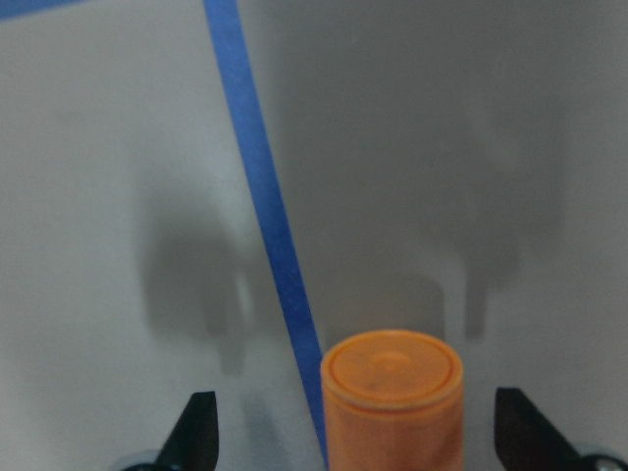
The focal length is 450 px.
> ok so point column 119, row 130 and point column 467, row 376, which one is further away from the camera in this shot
Point column 467, row 376
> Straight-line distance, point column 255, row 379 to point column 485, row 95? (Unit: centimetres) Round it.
14 cm
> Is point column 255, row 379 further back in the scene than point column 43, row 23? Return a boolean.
True
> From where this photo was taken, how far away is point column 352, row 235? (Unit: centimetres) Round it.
17 cm
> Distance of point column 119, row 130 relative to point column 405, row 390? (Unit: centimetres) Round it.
13 cm
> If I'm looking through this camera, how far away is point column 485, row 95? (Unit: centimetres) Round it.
16 cm
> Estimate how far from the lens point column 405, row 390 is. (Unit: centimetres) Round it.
14 cm
